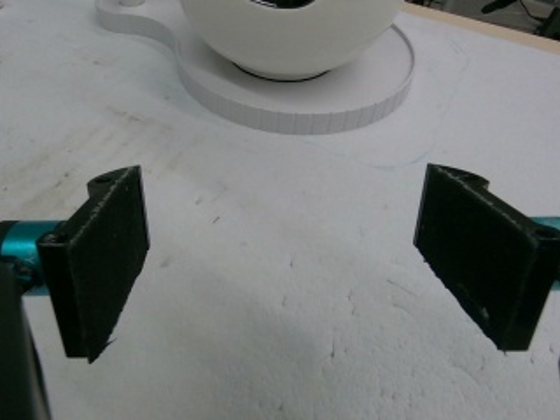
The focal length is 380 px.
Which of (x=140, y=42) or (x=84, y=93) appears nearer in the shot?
(x=84, y=93)

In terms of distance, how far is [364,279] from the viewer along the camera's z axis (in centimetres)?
16.9

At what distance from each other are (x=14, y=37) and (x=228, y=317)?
0.284 meters

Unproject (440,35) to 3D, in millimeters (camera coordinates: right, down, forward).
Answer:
(130, -142, 319)

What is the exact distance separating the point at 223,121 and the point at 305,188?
0.070m

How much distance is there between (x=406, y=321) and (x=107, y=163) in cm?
16.7

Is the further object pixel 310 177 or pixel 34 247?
pixel 310 177

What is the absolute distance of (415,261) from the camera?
177mm

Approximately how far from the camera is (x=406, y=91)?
256 mm

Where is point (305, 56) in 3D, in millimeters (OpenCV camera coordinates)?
(13, -81, 203)

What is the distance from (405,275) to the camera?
0.566 feet

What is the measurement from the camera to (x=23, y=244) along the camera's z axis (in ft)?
0.246

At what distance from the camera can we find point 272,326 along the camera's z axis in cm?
15.2

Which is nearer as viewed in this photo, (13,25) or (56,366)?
(56,366)

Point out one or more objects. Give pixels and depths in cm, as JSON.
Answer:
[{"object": "white bowl", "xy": [291, 35], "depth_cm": 18.9}]

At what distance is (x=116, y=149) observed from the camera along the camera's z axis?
8.20 inches

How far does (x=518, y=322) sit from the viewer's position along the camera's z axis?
8.0 centimetres

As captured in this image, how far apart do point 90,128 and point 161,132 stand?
43mm
